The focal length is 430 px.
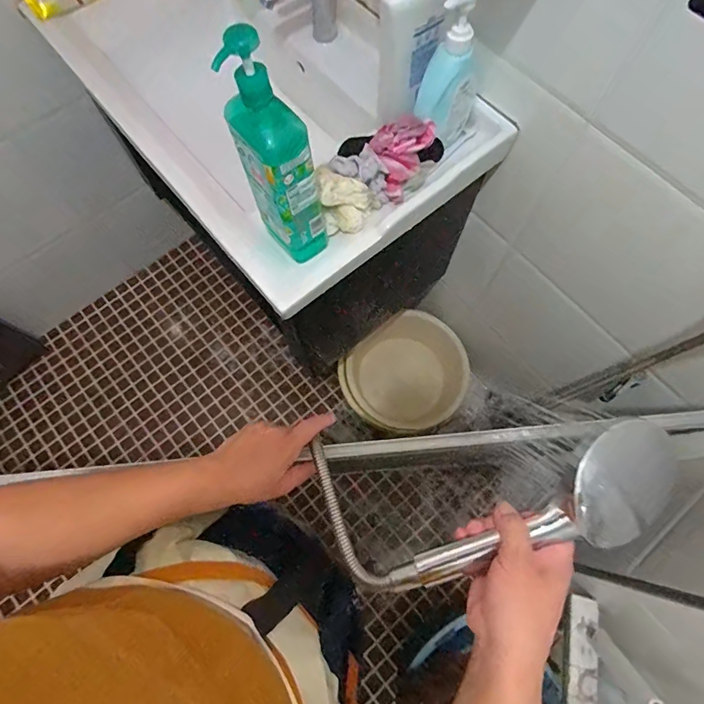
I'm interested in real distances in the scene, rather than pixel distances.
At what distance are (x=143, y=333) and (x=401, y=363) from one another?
874 millimetres

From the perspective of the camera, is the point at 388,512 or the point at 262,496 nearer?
the point at 262,496

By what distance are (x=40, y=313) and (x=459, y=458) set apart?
144.7cm

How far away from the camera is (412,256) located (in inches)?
52.90

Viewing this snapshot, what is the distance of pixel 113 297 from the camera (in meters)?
1.52

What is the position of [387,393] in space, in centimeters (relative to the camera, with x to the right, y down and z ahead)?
(11.2, 13.0, 135.8)

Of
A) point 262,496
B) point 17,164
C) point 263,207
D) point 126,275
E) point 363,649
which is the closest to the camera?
point 262,496

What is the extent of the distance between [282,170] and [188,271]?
3.946 feet

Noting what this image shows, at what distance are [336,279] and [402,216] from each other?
13.1 centimetres

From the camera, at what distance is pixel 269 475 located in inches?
17.47

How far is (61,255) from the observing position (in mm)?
1383

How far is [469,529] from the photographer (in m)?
0.36

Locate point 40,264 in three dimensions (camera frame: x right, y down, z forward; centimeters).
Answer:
(-97.6, -27.2, 135.6)

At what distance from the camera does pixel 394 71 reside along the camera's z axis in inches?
24.69

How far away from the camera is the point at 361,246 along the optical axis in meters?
0.62

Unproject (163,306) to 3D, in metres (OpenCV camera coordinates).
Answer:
(-0.662, -0.159, 1.522)

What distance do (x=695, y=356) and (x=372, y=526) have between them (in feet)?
1.94

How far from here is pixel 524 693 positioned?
0.29 m

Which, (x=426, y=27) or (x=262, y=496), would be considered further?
(x=426, y=27)

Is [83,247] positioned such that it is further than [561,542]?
Yes

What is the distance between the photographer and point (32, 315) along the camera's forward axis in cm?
143.1

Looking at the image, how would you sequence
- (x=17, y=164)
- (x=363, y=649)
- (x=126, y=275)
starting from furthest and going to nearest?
(x=126, y=275), (x=17, y=164), (x=363, y=649)

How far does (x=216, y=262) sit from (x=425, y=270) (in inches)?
29.29
